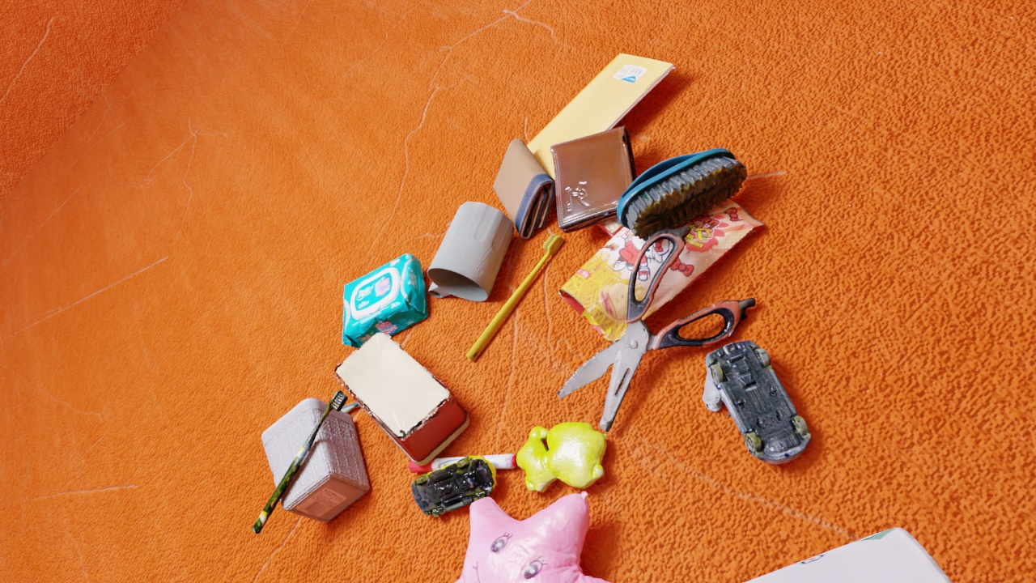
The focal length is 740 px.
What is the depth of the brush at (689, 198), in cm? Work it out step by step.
Edge pixels: (620, 223), (733, 155)
Physical size parallel to the image plane ~ 14.1 cm
Size in the image = sqrt((733 - 620)**2 + (223 - 155)**2) = 132 px
Distance from the camera = focal length * physical size / size in the image = 740 * 14.1 / 132 = 79.0 cm
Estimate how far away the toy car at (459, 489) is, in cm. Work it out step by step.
Edge pixels: (415, 501), (495, 469)
Physical size parallel to the image plane ~ 9.5 cm
Size in the image = sqrt((495 - 415)**2 + (501 - 469)**2) = 86 px
Distance from the camera = focal length * physical size / size in the image = 740 * 9.5 / 86 = 81.7 cm
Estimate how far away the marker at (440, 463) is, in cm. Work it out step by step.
Edge pixels: (409, 467), (515, 461)
Physical size parallel to the image plane ~ 12.0 cm
Size in the image = sqrt((515 - 409)**2 + (467 - 461)**2) = 106 px
Distance from the camera = focal length * physical size / size in the image = 740 * 12.0 / 106 = 83.8 cm
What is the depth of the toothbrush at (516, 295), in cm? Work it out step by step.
Edge pixels: (559, 235), (471, 360)
Physical size parallel to the image plane ~ 18.9 cm
Size in the image = sqrt((559 - 471)**2 + (360 - 235)**2) = 153 px
Distance from the camera = focal length * physical size / size in the image = 740 * 18.9 / 153 = 91.4 cm
